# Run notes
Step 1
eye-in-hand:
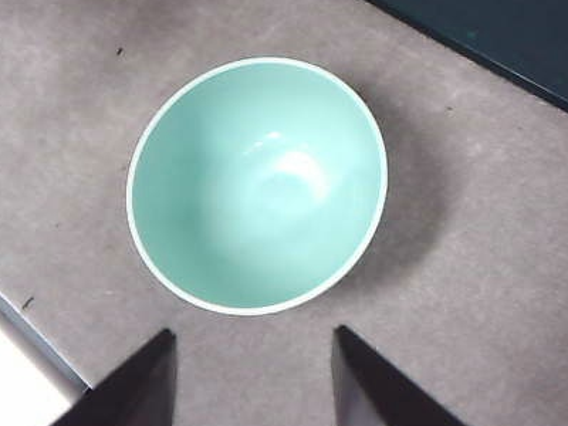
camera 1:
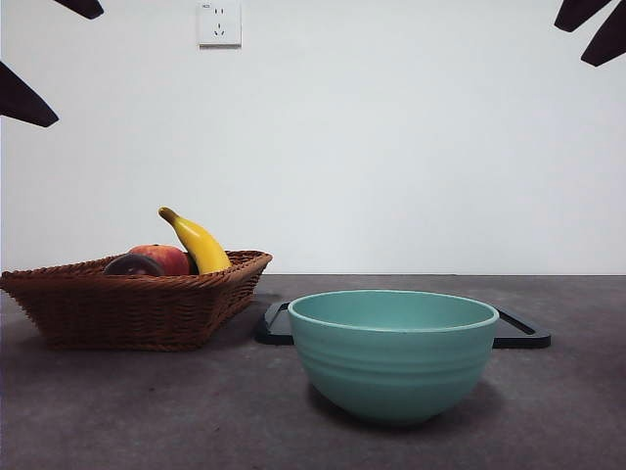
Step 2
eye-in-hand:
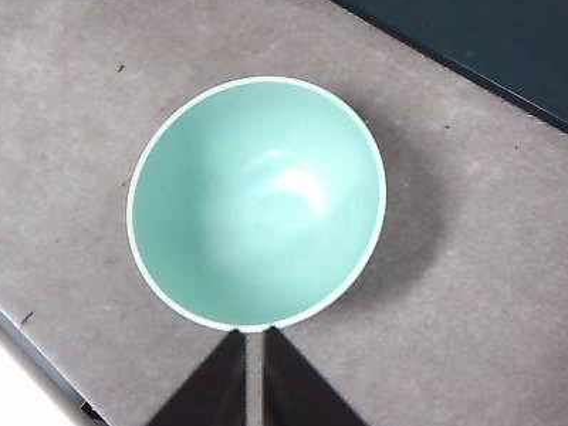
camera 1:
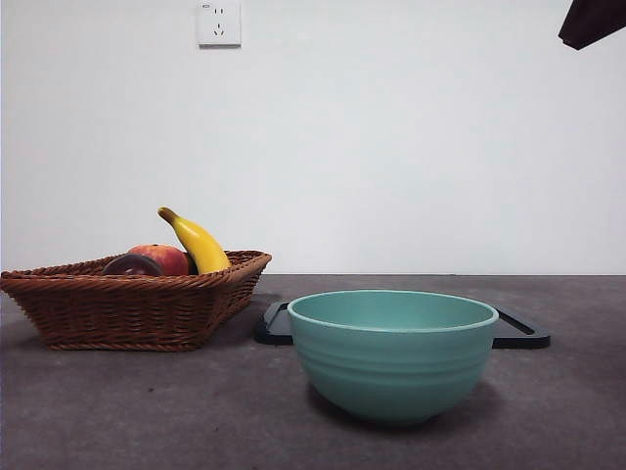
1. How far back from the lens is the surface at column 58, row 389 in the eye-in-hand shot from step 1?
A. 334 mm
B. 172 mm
A
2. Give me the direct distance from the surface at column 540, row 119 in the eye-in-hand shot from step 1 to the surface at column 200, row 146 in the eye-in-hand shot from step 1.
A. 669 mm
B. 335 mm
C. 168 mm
C
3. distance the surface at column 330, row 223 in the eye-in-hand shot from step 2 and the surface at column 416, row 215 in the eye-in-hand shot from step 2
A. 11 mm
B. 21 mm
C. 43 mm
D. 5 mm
C
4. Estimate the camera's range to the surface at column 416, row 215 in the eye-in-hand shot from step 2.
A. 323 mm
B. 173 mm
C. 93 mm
A
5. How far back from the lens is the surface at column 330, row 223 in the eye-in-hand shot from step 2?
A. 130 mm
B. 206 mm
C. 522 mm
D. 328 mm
D
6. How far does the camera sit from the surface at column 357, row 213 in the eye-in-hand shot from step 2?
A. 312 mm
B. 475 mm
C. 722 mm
A
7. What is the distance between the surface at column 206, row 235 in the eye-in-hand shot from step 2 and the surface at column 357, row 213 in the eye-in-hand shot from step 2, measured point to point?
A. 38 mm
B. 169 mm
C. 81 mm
C
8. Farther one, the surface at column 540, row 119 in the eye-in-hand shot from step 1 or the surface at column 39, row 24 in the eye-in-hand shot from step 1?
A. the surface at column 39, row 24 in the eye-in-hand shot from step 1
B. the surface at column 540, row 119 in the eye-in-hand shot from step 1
A
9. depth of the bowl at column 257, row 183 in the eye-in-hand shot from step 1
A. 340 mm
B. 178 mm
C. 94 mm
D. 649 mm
A
